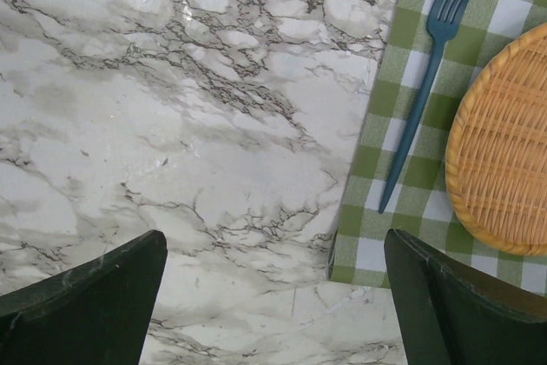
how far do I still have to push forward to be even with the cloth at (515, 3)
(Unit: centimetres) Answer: Roughly 17.9 centimetres.
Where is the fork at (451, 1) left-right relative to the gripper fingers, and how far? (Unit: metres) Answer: From here, 0.113 metres right.
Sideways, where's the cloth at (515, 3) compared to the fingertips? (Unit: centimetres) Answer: From here, 16.0 centimetres right.
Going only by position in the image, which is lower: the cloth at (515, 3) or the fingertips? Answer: In the image, the fingertips appear lower than the cloth at (515, 3).
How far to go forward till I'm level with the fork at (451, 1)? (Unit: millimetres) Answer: Estimated 174 millimetres.
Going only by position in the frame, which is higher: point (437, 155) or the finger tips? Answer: Point (437, 155) is higher in the frame.
